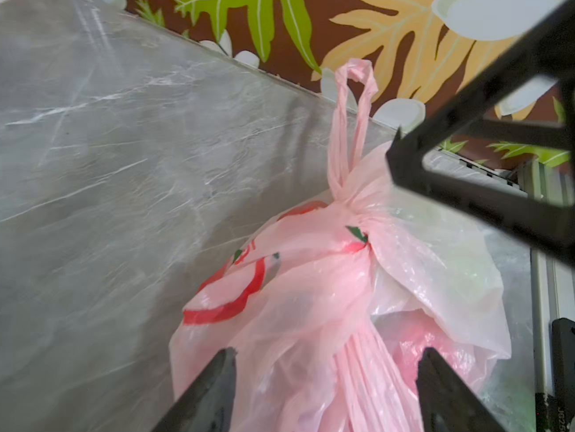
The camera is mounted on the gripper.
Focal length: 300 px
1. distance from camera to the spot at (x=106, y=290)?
Roughly 26.2 cm from the viewpoint.
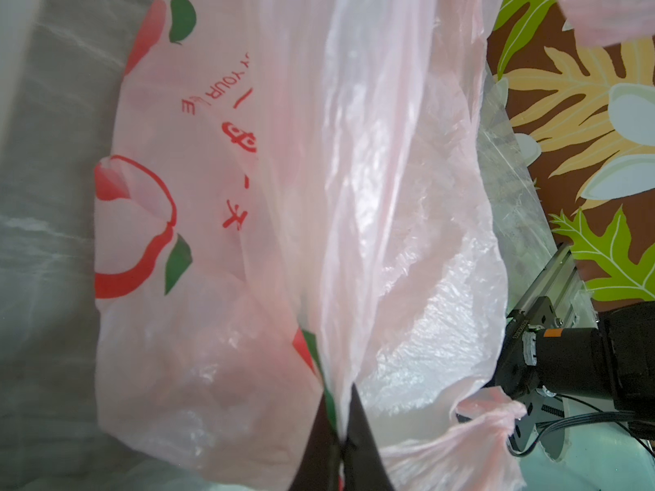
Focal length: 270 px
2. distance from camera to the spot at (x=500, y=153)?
Roughly 41.3 cm from the viewpoint.
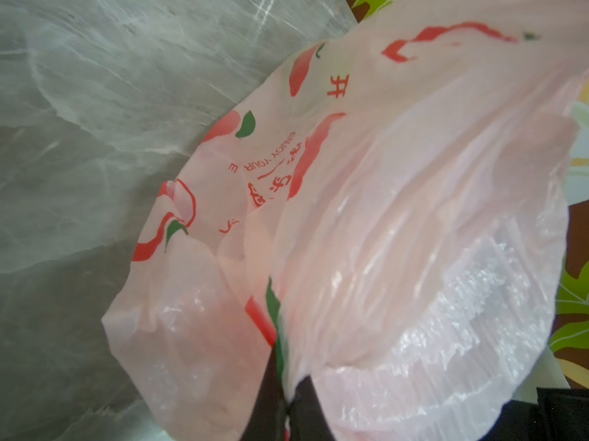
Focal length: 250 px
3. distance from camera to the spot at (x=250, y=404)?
Roughly 9.3 cm from the viewpoint.
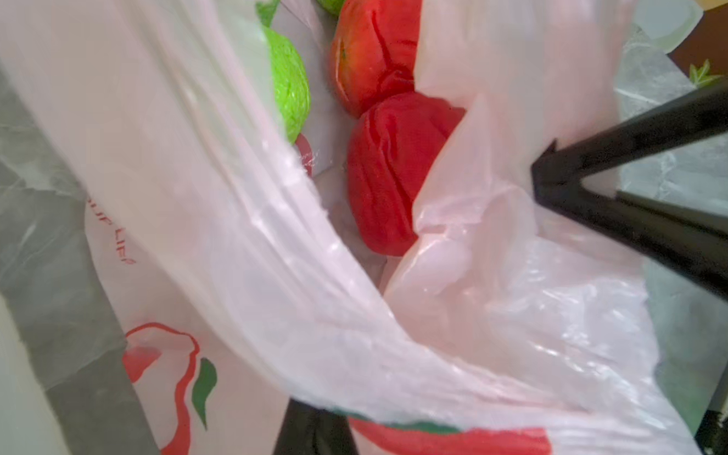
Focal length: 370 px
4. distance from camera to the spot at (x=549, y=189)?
Roughly 13.2 cm from the viewpoint.
